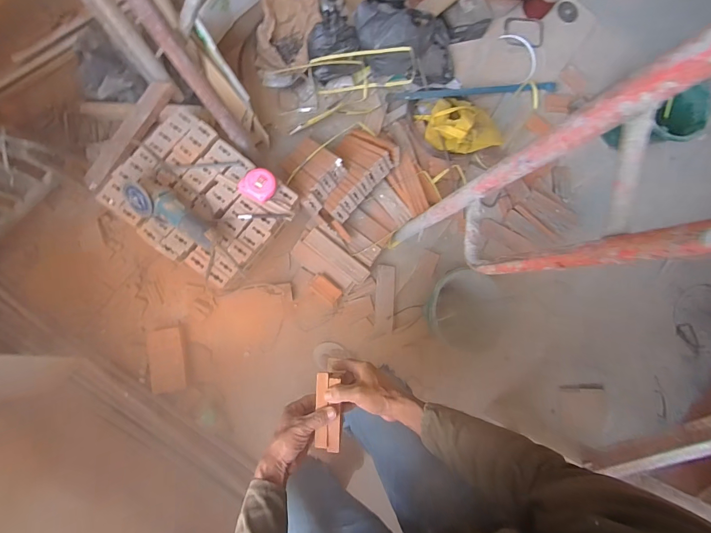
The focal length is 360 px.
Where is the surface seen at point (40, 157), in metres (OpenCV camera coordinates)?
(-0.810, -0.280, 0.921)

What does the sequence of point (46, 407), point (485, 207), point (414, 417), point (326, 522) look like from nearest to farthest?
point (414, 417)
point (326, 522)
point (46, 407)
point (485, 207)

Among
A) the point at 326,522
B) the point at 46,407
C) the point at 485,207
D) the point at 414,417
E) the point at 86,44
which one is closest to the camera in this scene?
the point at 414,417

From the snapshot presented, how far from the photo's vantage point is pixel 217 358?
1.155 metres

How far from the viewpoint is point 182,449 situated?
1.044 m

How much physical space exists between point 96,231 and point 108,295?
0.675ft

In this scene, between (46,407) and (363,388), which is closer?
(363,388)

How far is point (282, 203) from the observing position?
1.021 metres

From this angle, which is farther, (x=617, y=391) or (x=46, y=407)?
(x=617, y=391)

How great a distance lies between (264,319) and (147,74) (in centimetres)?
82.4

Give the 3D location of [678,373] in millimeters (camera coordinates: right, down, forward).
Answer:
(1244, 410, 1391)

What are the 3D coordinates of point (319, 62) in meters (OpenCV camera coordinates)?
(-0.123, -0.692, 1.206)

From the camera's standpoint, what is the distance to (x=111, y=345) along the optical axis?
1.117 m

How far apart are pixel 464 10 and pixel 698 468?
170.9cm

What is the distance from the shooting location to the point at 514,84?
1.365m

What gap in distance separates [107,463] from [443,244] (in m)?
1.187

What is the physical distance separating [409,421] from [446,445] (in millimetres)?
63

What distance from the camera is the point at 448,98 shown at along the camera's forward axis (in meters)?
1.333

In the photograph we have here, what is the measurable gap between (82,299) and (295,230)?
0.688 m

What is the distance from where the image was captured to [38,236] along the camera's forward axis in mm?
1086

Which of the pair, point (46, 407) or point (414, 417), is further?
point (46, 407)

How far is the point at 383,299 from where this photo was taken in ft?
4.092

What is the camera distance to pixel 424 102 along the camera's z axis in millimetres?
1334
